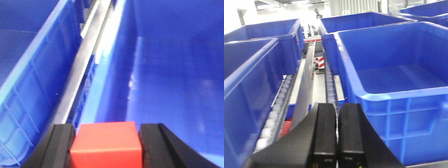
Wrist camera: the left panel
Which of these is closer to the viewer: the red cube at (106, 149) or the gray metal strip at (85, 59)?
The red cube.
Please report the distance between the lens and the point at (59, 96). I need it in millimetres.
475 mm.
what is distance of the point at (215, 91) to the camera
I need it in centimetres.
49 cm.
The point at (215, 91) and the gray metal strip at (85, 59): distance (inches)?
13 in.
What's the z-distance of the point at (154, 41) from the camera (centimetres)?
63 cm.
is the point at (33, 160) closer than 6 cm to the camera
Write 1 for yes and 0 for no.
0
